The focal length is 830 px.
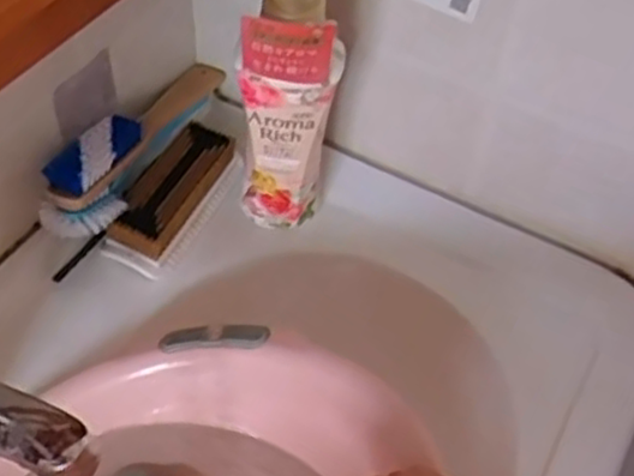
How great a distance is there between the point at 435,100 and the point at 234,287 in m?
0.233

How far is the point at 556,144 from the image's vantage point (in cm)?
65.9

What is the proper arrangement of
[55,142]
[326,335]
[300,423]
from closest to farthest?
[300,423] → [55,142] → [326,335]

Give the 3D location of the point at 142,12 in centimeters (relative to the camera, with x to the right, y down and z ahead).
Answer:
(-14.8, -19.1, 68.1)

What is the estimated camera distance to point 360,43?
2.258 feet

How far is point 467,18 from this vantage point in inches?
24.32

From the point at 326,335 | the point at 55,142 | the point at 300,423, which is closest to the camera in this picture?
the point at 300,423

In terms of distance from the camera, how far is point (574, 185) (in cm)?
67.8

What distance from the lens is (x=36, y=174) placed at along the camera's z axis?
650mm

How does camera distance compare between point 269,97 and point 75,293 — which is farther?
point 75,293

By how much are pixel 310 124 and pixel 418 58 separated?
10.8 centimetres

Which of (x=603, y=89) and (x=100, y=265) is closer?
(x=603, y=89)

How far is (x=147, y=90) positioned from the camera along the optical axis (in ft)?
2.418

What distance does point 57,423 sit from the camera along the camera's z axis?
461mm

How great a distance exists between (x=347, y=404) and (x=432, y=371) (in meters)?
0.192

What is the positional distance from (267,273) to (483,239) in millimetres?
191

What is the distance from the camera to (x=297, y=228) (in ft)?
2.399

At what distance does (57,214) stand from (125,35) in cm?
16.0

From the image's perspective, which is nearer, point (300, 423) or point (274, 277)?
point (300, 423)

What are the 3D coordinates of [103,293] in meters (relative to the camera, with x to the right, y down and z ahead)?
(-0.181, 0.046, 0.696)

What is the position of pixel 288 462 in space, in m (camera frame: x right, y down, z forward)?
(-0.022, 0.165, 0.629)

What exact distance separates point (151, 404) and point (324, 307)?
18.1cm

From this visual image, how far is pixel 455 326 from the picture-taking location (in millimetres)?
716
